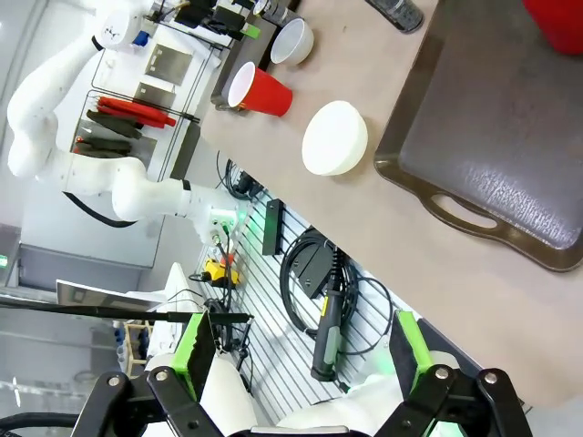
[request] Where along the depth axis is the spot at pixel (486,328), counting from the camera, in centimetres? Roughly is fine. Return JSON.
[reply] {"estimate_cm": 29}
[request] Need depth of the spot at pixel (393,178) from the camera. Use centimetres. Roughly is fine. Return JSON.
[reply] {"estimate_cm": 39}
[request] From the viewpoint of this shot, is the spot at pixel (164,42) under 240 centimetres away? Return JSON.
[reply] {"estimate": false}
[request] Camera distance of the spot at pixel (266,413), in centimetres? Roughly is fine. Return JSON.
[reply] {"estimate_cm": 77}
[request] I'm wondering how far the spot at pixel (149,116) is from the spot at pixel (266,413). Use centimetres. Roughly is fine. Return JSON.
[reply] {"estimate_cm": 375}
